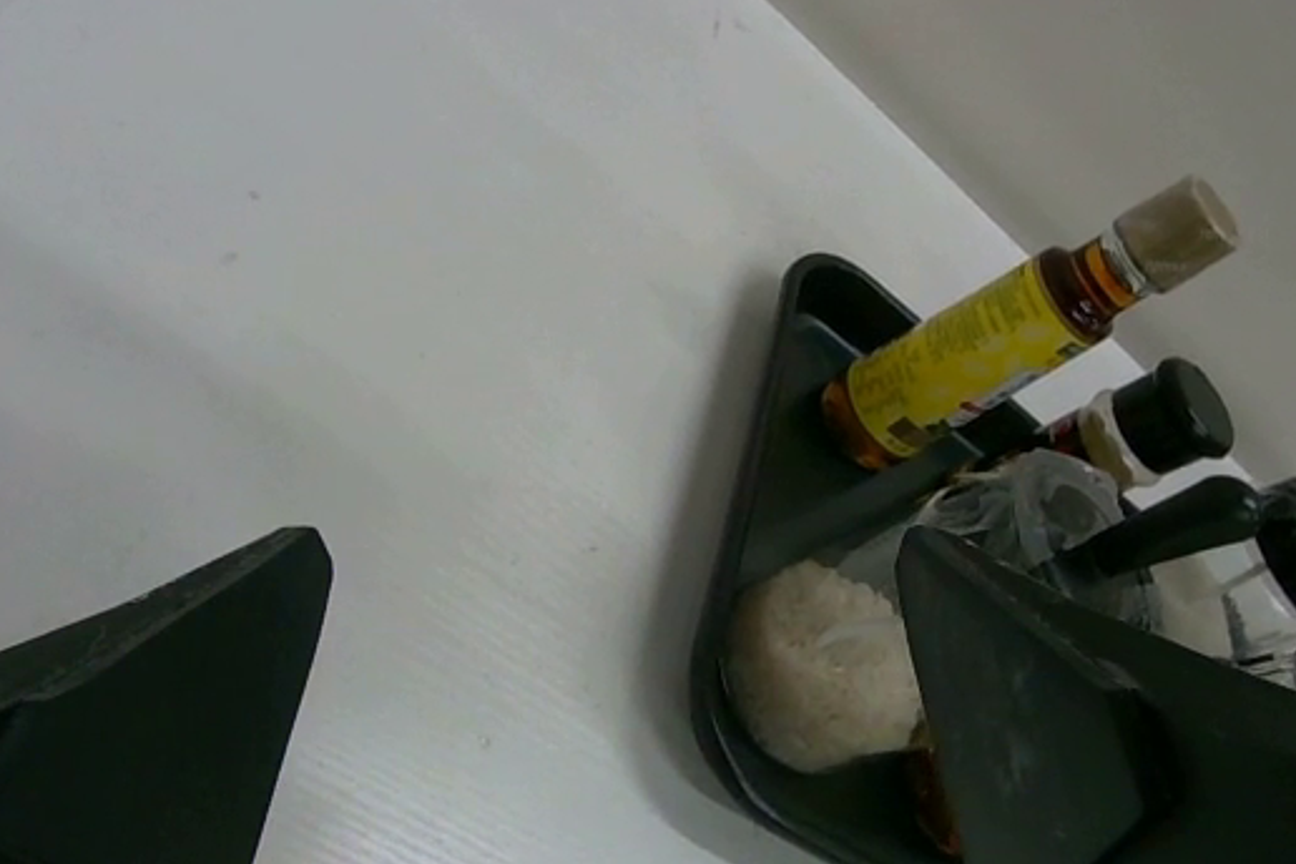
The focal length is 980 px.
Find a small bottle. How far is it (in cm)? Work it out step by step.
Pixel: (1156, 425)
Edges: (1091, 403), (1132, 486)
Size in pixels = sqrt((1132 - 1091)^2 + (486 - 403)^2) = 93 px
Real size: about 3.4 cm
Depth = focal length * real size / size in pixels = 980 * 3.4 / 93 = 35.8 cm
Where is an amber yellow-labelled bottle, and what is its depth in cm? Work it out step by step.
Pixel: (1046, 312)
Edges: (835, 438), (1221, 203)
Size in pixels = sqrt((1221 - 835)^2 + (438 - 203)^2) = 452 px
Real size: about 15.1 cm
Depth = focal length * real size / size in pixels = 980 * 15.1 / 452 = 32.7 cm
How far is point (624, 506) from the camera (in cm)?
30.7
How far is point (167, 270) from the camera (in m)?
0.249
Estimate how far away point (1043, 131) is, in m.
0.575
